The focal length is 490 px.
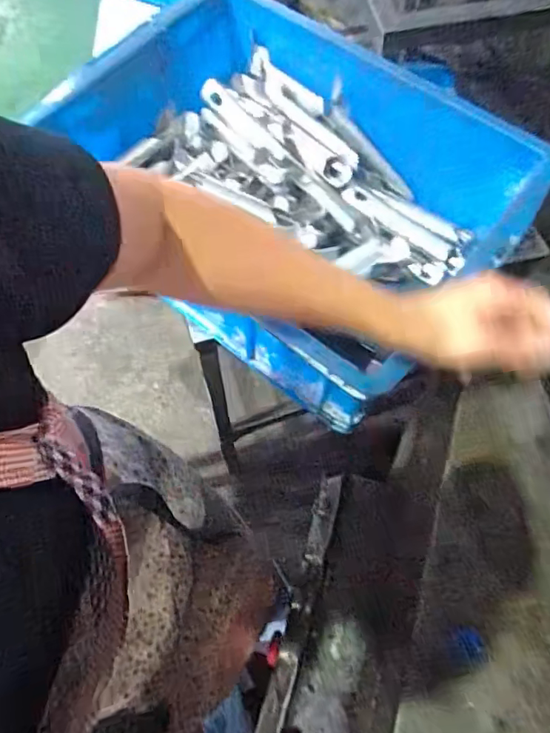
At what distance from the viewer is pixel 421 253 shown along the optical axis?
628 millimetres

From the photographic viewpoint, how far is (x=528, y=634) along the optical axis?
1.301ft

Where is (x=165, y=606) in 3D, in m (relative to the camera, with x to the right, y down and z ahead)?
(-0.107, 0.234, 0.476)

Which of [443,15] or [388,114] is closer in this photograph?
[388,114]

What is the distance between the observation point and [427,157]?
1.960 feet

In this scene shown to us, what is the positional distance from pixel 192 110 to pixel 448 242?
37.5 cm

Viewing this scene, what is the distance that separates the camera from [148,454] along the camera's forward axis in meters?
0.494

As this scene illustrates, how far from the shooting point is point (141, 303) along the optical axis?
4.398 feet

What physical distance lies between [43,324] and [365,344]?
269 millimetres

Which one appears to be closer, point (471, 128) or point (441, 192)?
point (471, 128)

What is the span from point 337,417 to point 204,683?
0.343 m

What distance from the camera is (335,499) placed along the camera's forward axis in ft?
2.167

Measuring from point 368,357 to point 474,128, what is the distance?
0.309 meters

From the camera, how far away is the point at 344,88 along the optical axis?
0.589 m

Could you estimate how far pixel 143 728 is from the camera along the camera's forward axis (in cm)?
47.2

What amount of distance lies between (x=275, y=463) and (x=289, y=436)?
0.085 metres

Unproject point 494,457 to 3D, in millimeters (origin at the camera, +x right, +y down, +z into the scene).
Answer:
(198, 82, 444)

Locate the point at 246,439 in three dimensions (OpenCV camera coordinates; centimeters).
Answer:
(-7.2, 18.5, 124.0)

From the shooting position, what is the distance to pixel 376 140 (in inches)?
24.22

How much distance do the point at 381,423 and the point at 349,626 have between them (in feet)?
2.080

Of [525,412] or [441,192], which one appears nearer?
[525,412]

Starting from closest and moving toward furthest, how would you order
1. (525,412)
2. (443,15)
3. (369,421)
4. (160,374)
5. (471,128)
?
(525,412) → (471,128) → (443,15) → (369,421) → (160,374)

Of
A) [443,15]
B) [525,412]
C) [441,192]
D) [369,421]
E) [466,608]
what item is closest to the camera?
[466,608]
